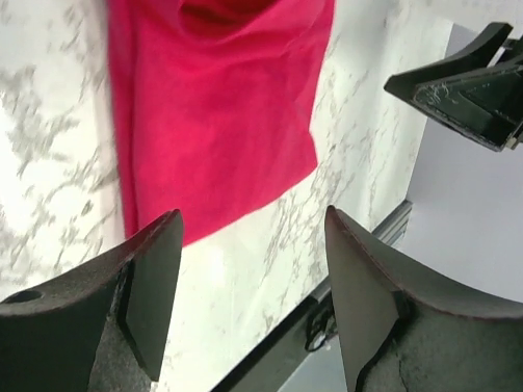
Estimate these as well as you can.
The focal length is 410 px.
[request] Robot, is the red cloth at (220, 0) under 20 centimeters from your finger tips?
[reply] Yes.
